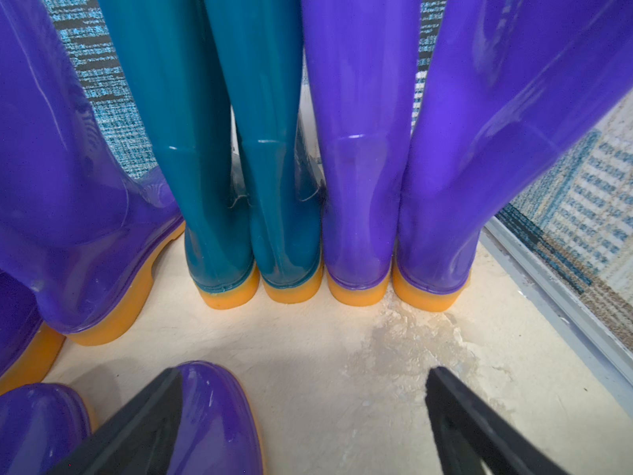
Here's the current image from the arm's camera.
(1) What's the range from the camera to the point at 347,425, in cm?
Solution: 18.1 centimetres
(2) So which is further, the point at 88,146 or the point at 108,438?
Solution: the point at 88,146
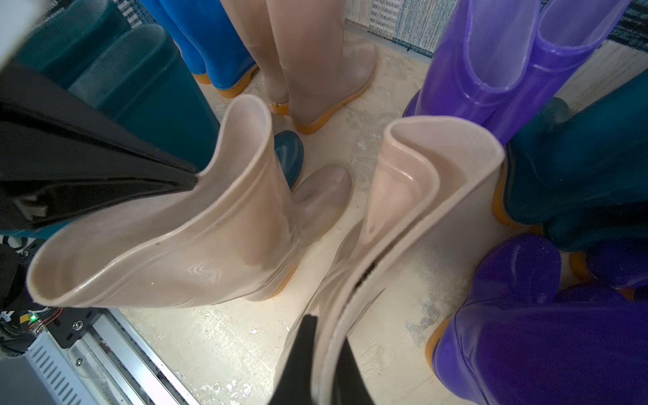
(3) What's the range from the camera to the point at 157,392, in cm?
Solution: 33.8 centimetres
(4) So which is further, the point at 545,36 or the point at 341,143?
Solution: the point at 341,143
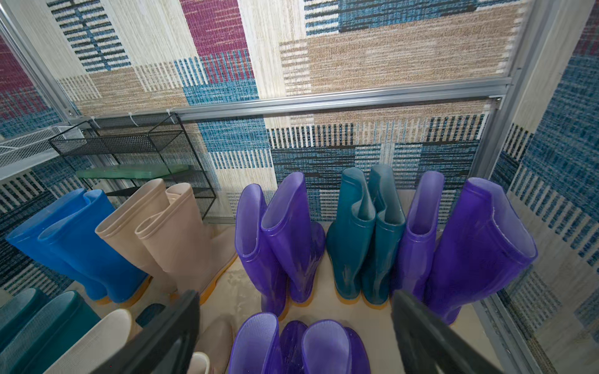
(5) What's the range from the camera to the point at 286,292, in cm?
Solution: 49.6 centimetres
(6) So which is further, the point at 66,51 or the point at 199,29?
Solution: the point at 66,51
